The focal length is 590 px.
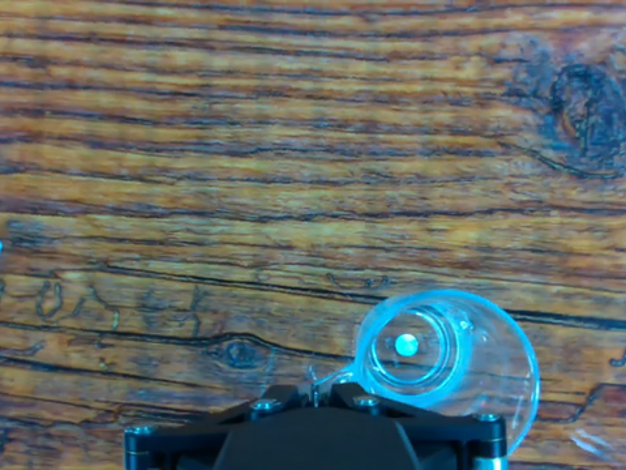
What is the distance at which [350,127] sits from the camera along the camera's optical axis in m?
0.423

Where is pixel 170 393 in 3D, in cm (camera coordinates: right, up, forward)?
(-10.0, -11.1, 41.5)

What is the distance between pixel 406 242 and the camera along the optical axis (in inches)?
16.43

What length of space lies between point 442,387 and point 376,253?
0.341 ft

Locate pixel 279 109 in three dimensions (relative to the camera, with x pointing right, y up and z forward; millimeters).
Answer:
(-24, 90, 425)

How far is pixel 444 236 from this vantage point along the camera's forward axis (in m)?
0.417

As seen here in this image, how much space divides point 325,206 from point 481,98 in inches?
5.36

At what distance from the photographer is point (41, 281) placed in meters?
0.421

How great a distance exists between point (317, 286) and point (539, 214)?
165 mm

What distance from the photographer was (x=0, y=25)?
43.2 cm

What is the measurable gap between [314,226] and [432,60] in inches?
5.74

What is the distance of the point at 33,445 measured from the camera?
414mm

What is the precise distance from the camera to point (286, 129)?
424mm

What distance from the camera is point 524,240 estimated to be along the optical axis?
1.364ft

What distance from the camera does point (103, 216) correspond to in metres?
0.423

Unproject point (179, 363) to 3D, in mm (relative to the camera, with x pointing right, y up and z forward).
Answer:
(-94, -91, 416)

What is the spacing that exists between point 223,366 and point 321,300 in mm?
83

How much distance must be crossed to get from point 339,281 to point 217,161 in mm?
123
